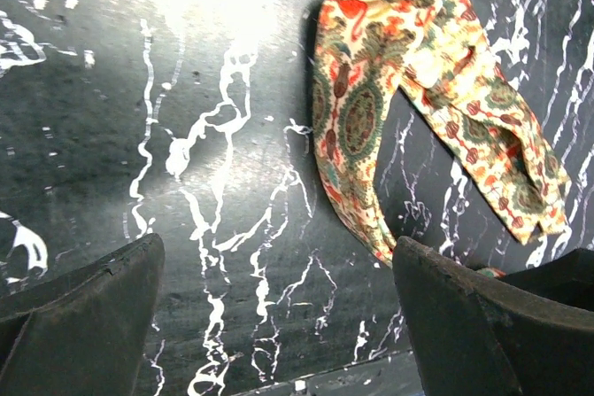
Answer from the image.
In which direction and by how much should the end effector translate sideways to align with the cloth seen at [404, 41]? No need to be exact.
6 cm to the right.
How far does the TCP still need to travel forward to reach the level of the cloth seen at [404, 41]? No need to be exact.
About 11 cm.
